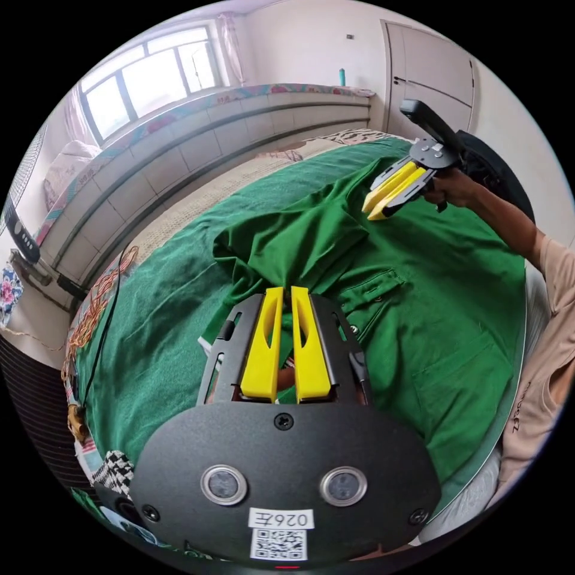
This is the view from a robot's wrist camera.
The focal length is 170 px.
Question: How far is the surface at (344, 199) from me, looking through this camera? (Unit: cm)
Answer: 32.8 centimeters.

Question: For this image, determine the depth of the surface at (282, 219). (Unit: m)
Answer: 0.306 meters.

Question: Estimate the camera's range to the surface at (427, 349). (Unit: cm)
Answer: 18.7 centimeters.

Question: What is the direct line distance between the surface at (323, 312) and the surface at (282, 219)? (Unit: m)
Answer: 0.261 meters.

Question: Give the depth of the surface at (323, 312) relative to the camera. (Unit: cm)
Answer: 9.9 centimeters.

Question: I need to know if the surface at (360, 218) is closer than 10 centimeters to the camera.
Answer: Nope.

